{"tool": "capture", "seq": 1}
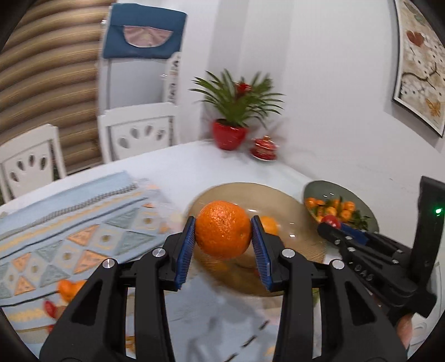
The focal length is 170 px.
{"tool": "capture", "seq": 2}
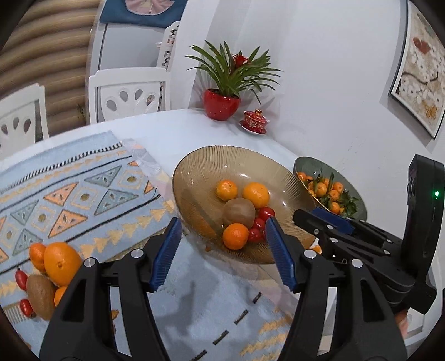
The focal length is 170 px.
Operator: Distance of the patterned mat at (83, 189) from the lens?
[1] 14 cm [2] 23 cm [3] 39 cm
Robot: 2
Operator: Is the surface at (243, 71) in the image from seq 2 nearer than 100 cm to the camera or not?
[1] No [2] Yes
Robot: 2
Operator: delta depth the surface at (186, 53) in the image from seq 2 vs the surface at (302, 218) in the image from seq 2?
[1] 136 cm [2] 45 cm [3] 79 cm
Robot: 2
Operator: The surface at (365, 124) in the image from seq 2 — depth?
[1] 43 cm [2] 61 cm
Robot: 1
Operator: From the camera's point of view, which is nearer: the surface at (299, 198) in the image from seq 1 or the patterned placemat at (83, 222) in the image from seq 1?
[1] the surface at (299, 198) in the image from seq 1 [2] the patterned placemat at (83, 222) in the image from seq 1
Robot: 2
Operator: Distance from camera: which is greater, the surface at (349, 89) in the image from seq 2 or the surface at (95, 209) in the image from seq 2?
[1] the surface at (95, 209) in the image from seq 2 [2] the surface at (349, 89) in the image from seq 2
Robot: 2
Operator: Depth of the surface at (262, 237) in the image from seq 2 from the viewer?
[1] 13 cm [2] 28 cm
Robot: 2
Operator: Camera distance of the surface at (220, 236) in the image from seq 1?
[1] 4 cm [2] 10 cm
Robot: 2
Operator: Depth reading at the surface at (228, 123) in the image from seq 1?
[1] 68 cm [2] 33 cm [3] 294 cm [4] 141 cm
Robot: 1
